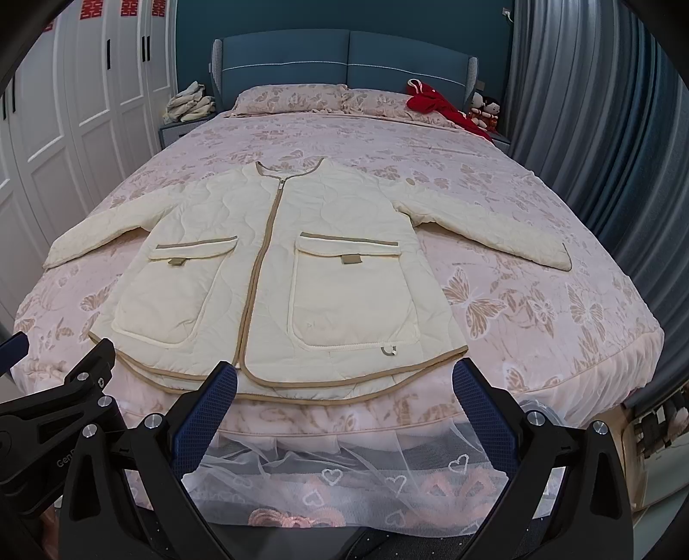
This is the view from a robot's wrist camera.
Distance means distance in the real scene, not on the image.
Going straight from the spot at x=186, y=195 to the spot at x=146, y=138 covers 1.605 m.
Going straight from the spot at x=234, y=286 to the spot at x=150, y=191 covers 0.567 m.
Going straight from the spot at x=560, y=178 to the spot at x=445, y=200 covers 1.426 m.
